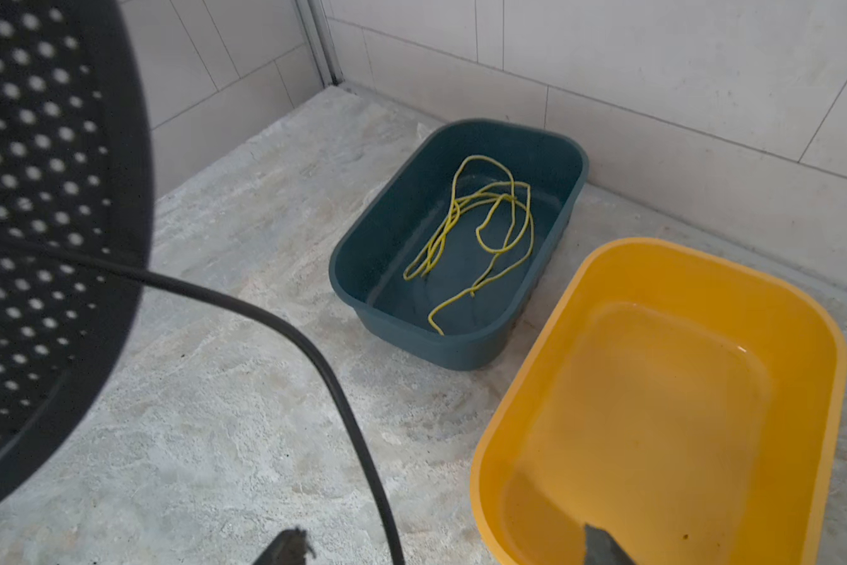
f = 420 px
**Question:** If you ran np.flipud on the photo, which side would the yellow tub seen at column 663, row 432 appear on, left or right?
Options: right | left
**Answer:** right

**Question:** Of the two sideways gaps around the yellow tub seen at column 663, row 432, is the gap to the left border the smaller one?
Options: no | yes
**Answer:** no

